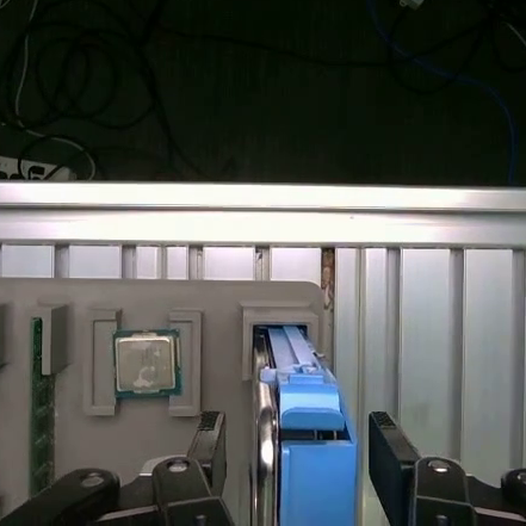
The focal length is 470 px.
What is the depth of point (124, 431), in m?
0.270
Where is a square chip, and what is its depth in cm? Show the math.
Pixel: (147, 358)
Edge pixels: (145, 331), (148, 396)
Span in pixels = sqrt((148 - 145)^2 + (396 - 331)^2) = 65 px
Physical span: about 3.7 cm
Distance from the camera = focal length * physical span / span in pixels = 470 * 3.7 / 65 = 26.8 cm
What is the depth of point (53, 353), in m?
0.250
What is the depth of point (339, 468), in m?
0.125
